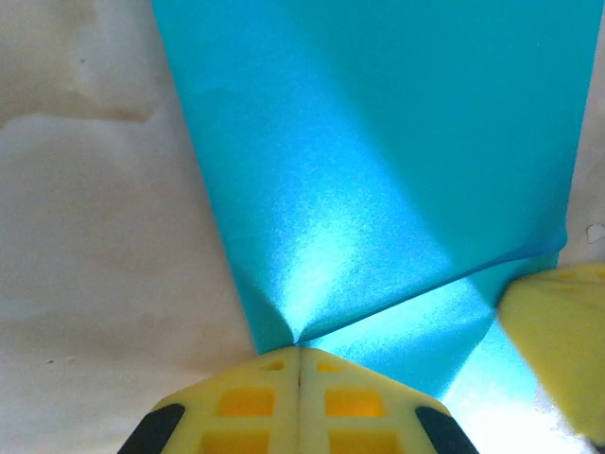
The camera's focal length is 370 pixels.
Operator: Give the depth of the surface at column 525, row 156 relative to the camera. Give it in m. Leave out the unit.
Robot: 0.094
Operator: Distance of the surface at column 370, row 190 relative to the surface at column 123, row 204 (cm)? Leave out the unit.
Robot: 5.0
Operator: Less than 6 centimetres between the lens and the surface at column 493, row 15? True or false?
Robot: False
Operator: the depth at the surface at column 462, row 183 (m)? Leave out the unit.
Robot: 0.090
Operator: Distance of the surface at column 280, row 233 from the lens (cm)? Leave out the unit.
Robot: 7.8
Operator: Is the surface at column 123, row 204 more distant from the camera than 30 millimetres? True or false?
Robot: True
